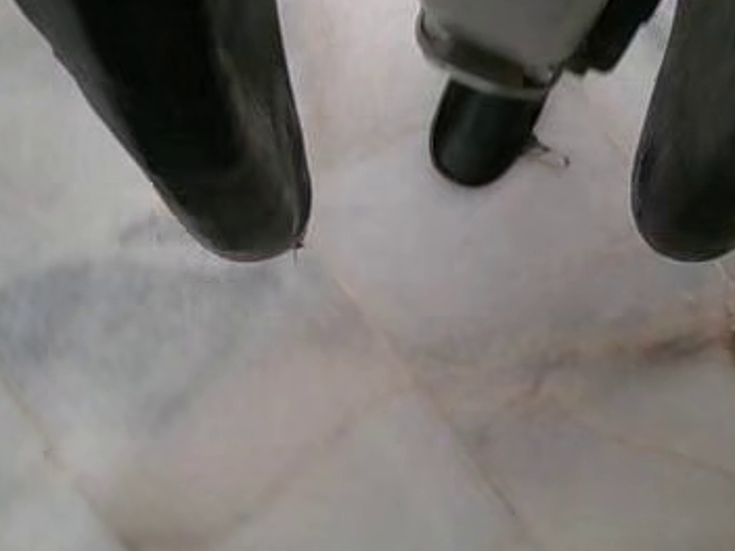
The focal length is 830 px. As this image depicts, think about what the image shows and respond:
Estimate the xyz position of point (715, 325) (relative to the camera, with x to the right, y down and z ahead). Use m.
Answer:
(0.261, 0.038, 0.608)

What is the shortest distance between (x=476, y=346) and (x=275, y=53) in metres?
0.550

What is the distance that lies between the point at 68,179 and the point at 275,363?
206mm

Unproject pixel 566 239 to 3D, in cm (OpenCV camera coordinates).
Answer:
(14.9, -2.7, 62.0)

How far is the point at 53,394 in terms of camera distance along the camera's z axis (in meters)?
0.644

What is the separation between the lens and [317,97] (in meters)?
0.634

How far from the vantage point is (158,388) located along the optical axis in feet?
2.092

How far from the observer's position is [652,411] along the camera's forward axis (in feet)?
1.995

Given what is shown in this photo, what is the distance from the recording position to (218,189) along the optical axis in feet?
0.270

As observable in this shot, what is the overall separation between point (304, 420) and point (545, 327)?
19.2 cm

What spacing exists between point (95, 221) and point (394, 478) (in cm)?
29.3

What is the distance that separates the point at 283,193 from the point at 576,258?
0.552 metres

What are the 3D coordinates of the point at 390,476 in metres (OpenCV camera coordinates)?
(0.017, 0.149, 0.621)

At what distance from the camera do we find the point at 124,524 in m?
0.634

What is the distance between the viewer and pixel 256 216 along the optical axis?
9.1cm

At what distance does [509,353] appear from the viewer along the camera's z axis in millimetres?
619

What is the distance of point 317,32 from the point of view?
0.634 m

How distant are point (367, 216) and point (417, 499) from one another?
213mm
